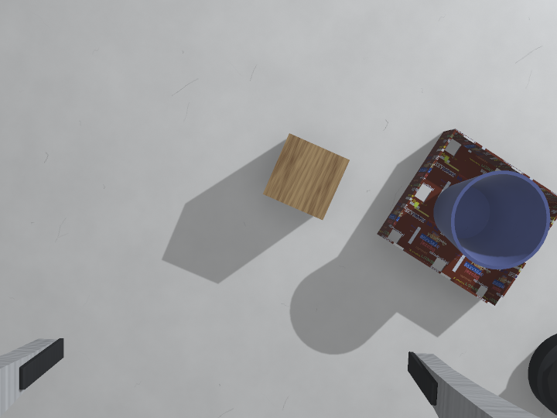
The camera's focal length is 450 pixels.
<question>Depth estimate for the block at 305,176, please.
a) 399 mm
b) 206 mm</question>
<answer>a) 399 mm</answer>
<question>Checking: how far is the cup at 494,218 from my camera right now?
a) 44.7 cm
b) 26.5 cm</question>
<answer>a) 44.7 cm</answer>
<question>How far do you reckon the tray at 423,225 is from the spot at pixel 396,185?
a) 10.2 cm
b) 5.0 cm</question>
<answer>b) 5.0 cm</answer>
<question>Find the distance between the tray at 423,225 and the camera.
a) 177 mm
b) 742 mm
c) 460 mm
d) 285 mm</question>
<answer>c) 460 mm</answer>
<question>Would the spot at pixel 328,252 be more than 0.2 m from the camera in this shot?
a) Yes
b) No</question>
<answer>a) Yes</answer>
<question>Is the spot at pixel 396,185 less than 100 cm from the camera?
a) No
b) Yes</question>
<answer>b) Yes</answer>
